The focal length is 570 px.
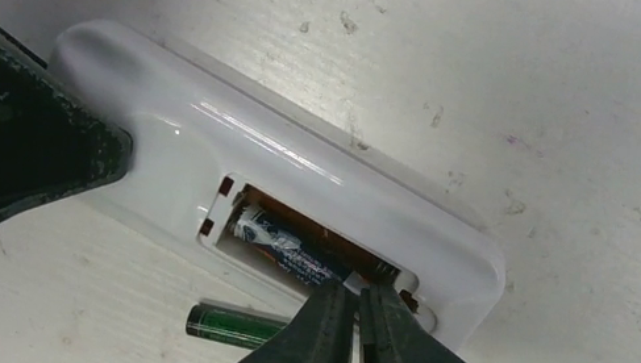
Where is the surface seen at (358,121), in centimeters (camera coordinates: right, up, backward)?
(1.1, 1.6, -15.5)

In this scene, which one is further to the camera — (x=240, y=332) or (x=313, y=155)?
(x=240, y=332)

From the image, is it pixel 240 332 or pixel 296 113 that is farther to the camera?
pixel 240 332

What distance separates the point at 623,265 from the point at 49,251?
0.178m

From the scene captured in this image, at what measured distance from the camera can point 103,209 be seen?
0.559 ft

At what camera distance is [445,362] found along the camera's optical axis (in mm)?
87

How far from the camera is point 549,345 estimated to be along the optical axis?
16.6 centimetres

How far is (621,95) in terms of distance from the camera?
13.8cm

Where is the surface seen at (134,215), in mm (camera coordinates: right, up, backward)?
(-50, -9, -159)

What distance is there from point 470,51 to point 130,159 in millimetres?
90

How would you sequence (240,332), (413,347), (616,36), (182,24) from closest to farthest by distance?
(413,347) → (616,36) → (182,24) → (240,332)

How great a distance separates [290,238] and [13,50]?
2.84 inches

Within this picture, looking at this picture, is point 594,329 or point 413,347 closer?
point 413,347

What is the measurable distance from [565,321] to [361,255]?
2.67 inches

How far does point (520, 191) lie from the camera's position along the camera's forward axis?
15.2 cm

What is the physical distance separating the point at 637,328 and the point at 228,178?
0.125 meters

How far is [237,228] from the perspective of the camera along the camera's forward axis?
150 mm

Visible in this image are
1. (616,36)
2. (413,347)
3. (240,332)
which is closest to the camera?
(413,347)

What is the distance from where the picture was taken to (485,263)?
144 millimetres

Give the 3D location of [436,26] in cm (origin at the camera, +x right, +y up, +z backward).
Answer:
(2.9, 3.8, -14.2)

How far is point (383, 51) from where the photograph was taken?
0.483 ft

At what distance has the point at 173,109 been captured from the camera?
14.6 cm
